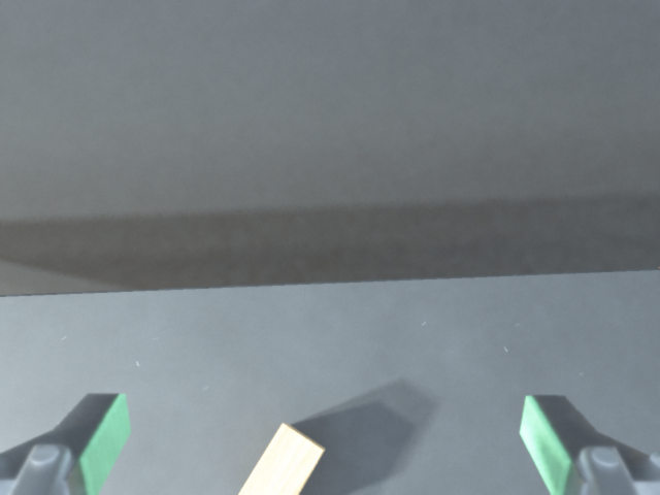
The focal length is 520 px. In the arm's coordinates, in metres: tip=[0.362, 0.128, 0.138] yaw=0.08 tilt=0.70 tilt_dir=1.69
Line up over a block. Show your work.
Block: at (284, 464)
Spot straight below the gripper: (337, 427)
Gap right in the image ≈ -0.029 m
Gap up in the image ≈ -0.019 m
Image right, in the arm's axes = (cos(yaw), sin(yaw)) = (cos(0.08), sin(0.08)) = (0.997, 0.080)
Image up, in the arm's axes = (-sin(yaw), cos(yaw)) = (-0.080, 0.997)
Move = gap right × image right + gap up × image up = -0.029 × (0.997, 0.080) + (-0.019) × (-0.080, 0.997) = (-0.027, -0.021) m
Goal = tip + move = (0.362, 0.128) + (-0.027, -0.021) = (0.335, 0.107) m
Distance to move = √((-0.027)² + (-0.021)²) = 0.034 m
Lined up already (within 0.02 m)? 0.034 ≥ 0.02, so no
